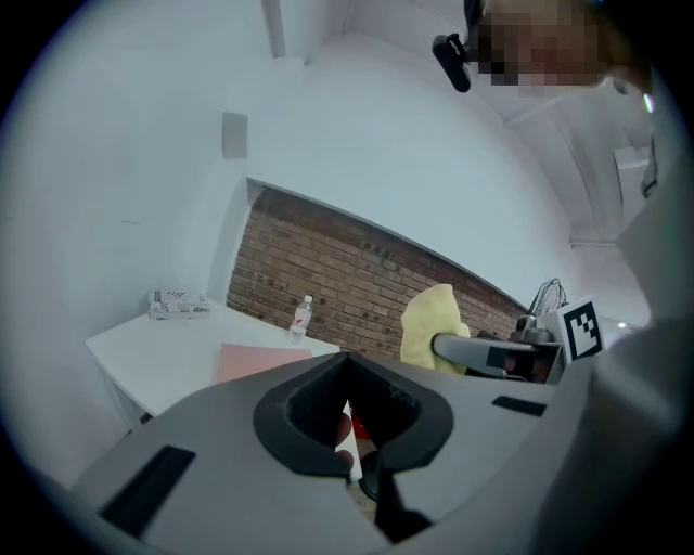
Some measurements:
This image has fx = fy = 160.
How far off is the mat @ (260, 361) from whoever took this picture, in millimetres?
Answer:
431
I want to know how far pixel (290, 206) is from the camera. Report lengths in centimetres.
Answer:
90
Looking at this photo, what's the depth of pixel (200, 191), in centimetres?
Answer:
61
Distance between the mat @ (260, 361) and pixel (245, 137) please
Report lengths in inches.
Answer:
36
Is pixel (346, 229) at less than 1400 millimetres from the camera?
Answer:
yes
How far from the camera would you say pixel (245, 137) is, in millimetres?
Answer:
551
